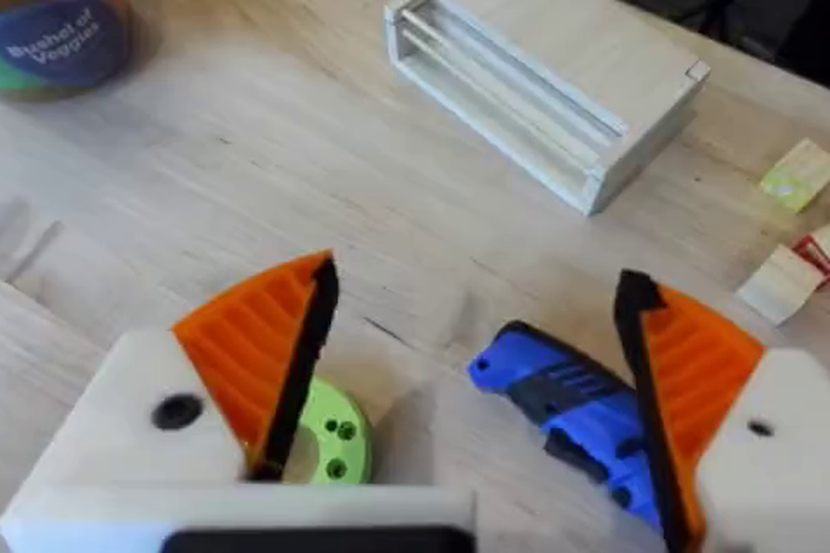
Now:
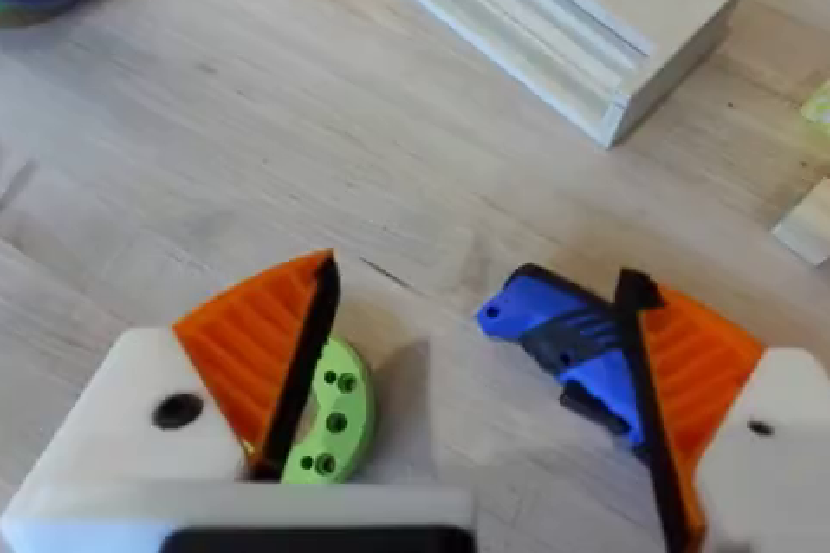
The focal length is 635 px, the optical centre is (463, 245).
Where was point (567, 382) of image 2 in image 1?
[551, 430]
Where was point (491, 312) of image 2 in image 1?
[481, 365]
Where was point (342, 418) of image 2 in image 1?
[341, 465]
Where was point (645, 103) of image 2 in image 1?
[620, 176]
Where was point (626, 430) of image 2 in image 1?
[607, 477]
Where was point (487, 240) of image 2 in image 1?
[478, 299]
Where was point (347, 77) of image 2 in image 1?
[351, 150]
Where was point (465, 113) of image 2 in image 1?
[458, 184]
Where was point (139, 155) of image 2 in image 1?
[157, 218]
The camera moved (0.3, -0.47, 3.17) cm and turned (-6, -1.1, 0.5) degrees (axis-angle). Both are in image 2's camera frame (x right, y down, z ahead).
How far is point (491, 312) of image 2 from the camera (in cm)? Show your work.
Match in image 1: (481, 365)
Lens distortion: small
With the camera's turn undone = (481, 365) rotated by (6, 1.1, -0.5) degrees = (494, 297)
Parallax in y = 297 − 312 = -15 px
Pixels from centre = 297 − 245 = 52 px
Depth = (focal length × move down − pixels from centre × move ahead) ÷ parallax = (635 × (-0.47) − 52 × 3.17) ÷ (-15) = (-298.45 − 164.84) ÷ (-15) = -463.29 ÷ (-15) = 30.9 cm
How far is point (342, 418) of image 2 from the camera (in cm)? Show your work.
Match in image 1: (341, 465)
Lens distortion: small
With the camera's turn undone = (341, 465) rotated by (6, 1.1, -0.5) degrees = (359, 393)
Parallax in y = 393 − 418 = -25 px
Pixels from centre = 393 − 245 = 148 px
Depth = (focal length × move down − pixels from centre × move ahead) ÷ parallax = (635 × (-0.47) − 148 × 3.17) ÷ (-25) = (-298.45 − 469.16) ÷ (-25) = -767.61 ÷ (-25) = 30.7 cm
